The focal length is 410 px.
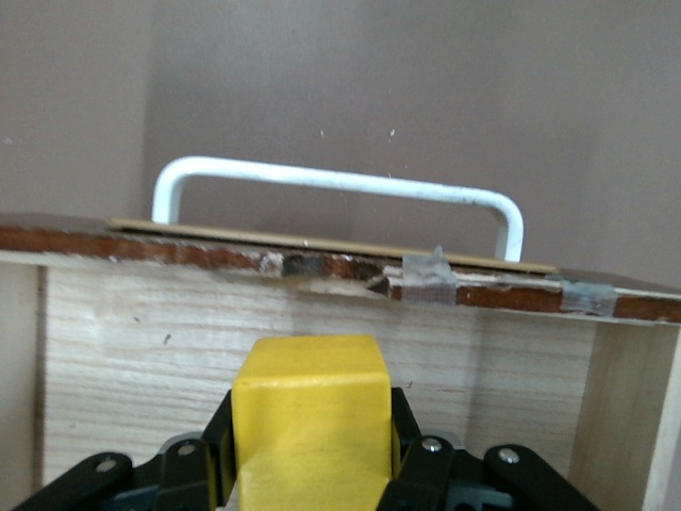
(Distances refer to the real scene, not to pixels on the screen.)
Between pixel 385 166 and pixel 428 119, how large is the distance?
0.048 m

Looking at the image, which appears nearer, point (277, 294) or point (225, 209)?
point (277, 294)

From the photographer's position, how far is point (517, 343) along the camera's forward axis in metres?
0.225

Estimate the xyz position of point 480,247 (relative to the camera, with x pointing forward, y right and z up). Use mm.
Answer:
(337, 113, 8)

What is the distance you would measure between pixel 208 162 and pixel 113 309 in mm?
99

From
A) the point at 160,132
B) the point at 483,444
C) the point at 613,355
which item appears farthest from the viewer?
the point at 160,132

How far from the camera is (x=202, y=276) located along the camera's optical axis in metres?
0.214

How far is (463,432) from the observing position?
0.231m

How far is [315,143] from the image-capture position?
317 mm

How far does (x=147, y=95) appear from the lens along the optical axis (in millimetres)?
306

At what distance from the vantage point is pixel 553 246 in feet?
1.115

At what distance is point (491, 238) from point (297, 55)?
0.683ft

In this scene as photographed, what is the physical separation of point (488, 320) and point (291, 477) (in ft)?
0.456

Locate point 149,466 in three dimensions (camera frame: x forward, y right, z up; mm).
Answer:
(112, -53, -57)

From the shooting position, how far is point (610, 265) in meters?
0.345

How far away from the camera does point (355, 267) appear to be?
0.538 ft

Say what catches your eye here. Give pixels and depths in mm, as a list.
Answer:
- yellow block [310,421]: 127 mm

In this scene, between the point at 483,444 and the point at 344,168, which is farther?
the point at 344,168
